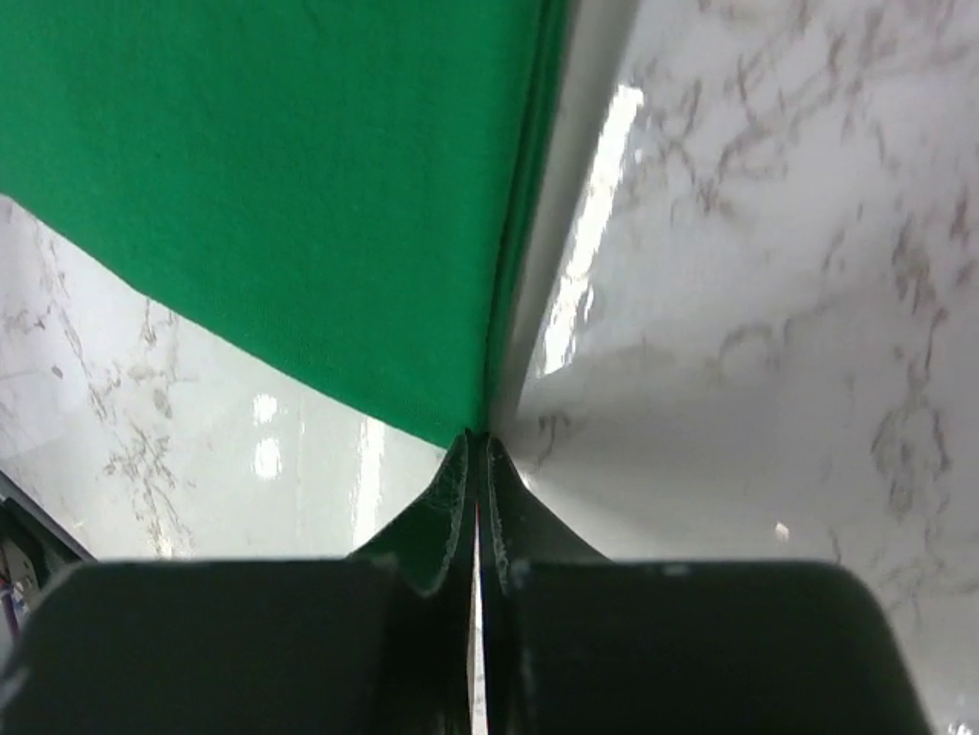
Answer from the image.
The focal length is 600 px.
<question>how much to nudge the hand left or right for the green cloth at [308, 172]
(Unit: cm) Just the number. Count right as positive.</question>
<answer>-4.1</answer>
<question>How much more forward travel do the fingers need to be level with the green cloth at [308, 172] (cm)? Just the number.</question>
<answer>5.0</answer>
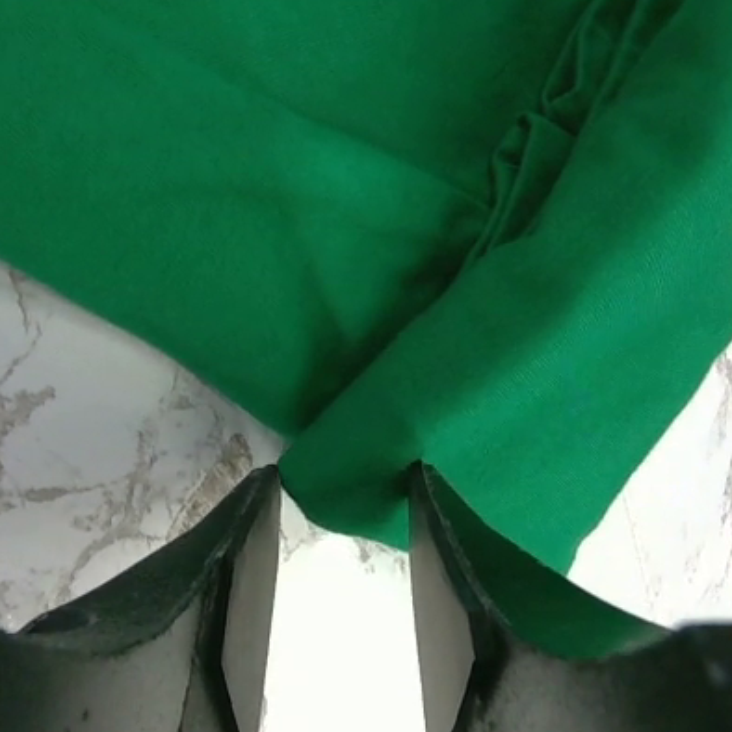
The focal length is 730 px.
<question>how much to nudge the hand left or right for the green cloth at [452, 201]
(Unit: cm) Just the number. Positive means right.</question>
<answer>2.5</answer>
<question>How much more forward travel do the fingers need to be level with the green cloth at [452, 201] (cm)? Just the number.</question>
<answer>5.7</answer>
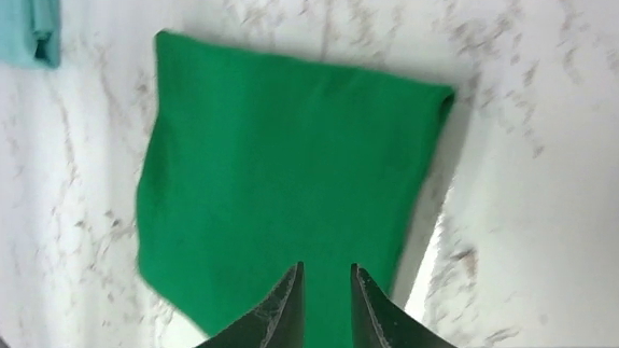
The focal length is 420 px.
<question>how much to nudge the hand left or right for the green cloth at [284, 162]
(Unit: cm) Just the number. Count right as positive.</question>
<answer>-2.5</answer>
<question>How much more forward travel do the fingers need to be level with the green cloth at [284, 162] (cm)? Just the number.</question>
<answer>10.4</answer>
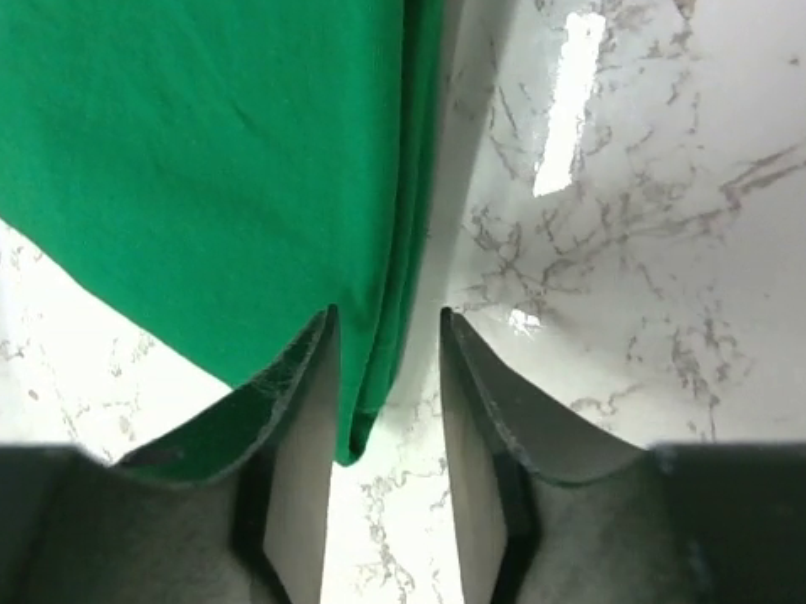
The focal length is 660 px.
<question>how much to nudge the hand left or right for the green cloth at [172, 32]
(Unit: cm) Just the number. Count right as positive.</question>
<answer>-5.3</answer>
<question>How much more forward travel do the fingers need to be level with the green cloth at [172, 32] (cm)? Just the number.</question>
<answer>6.4</answer>
